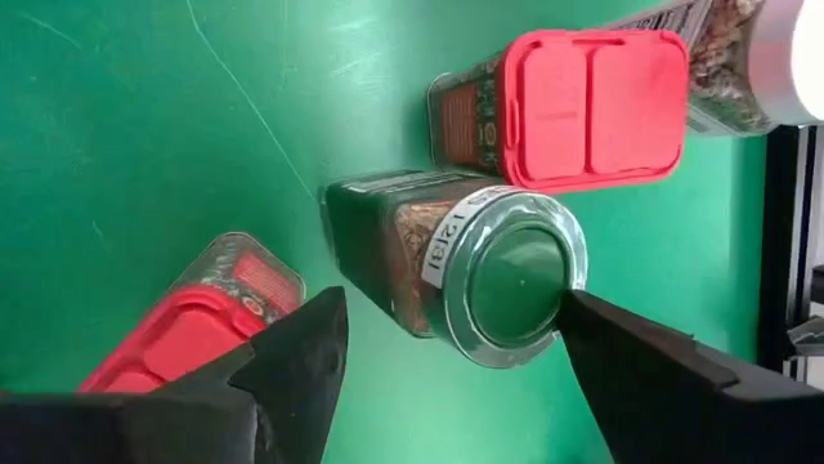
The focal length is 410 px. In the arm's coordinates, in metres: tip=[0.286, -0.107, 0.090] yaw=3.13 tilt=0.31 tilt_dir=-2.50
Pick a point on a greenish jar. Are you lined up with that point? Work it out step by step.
Greenish jar: pixel (461, 246)
Where the gripper would land: (459, 305)
Error right in the picture ≈ -0.006 m
Error up in the picture ≈ 0.020 m
Picture right, in the arm's axes = (cos(yaw), sin(yaw)) = (cos(3.13), sin(3.13)) = (-1.000, 0.012)
Picture up, in the arm's axes = (-sin(yaw), cos(yaw)) = (-0.012, -1.000)
Move = error right × picture right + error up × picture up = -0.006 × (-1.000, 0.012) + 0.020 × (-0.012, -1.000) = (0.006, -0.020) m
Target = tip + move = (0.286, -0.107) + (0.006, -0.020) = (0.292, -0.127) m
Length of the move = √(0.006² + (-0.020)²) = 0.021 m
Lined up (within 0.02 m)? 0.021 ≥ 0.02, so no
